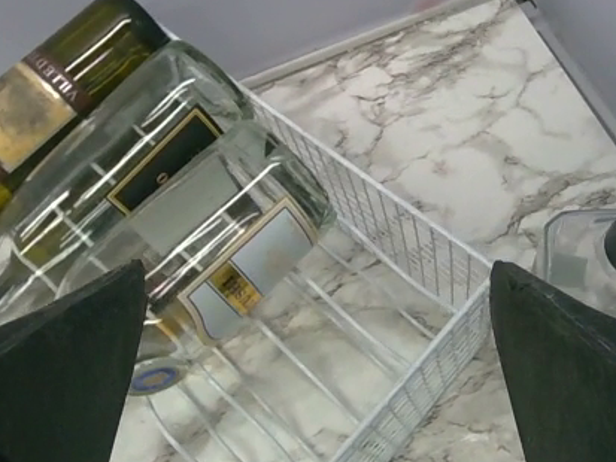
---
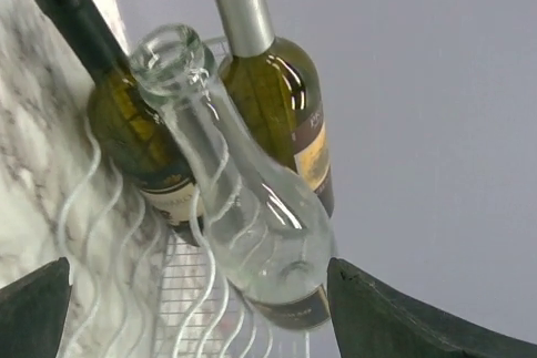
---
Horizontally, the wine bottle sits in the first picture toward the left.
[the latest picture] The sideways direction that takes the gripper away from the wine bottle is right.
